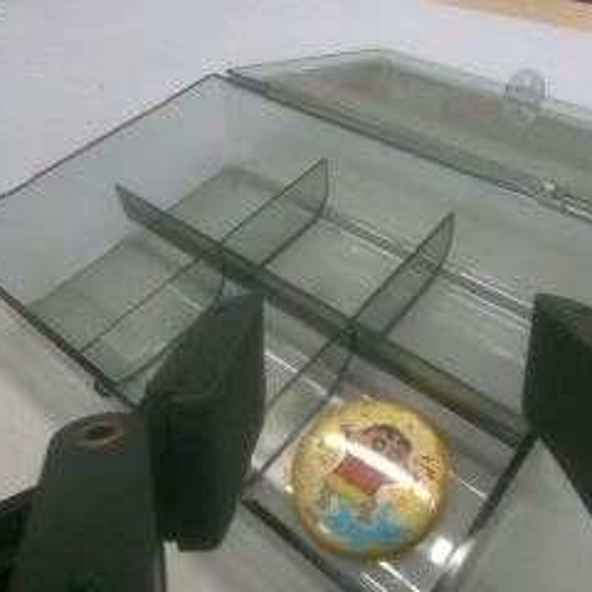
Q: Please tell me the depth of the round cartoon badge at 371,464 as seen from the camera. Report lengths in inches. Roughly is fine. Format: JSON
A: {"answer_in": 6}
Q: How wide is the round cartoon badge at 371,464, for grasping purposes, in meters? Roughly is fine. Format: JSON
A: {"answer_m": 0.04}
